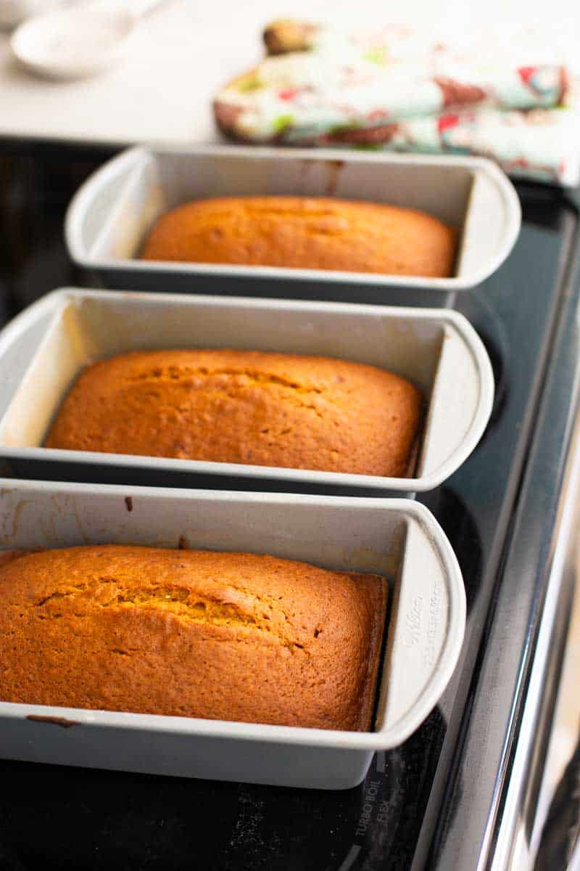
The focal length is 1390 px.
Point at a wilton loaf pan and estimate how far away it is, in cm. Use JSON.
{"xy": [284, 170], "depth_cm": 93.9}
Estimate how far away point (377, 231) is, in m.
0.882
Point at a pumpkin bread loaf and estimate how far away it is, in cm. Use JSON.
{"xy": [243, 410], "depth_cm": 77.1}
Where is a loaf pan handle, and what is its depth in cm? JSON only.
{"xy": [422, 628], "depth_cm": 63.5}
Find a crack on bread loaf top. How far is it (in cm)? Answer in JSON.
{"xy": [173, 606], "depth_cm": 67.2}
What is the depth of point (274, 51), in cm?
102.3
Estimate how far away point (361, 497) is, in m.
0.690
